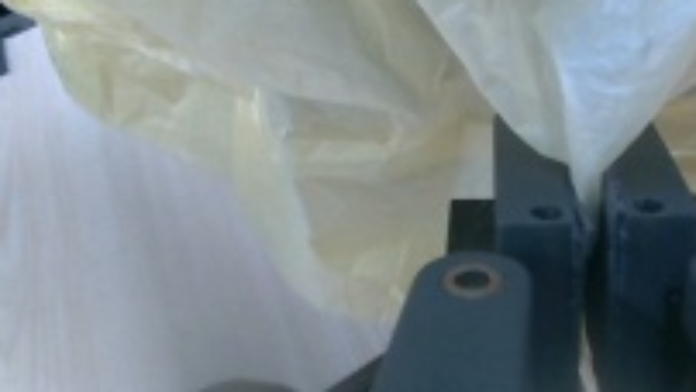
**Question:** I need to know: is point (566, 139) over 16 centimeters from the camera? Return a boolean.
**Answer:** False

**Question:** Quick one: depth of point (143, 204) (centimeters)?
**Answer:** 40.9 centimeters or so.

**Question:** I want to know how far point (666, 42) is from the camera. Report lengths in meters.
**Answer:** The camera is 0.080 meters from point (666, 42).

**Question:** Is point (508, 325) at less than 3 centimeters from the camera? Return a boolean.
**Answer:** False

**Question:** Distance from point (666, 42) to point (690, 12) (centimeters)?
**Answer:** It's about 0.4 centimeters.

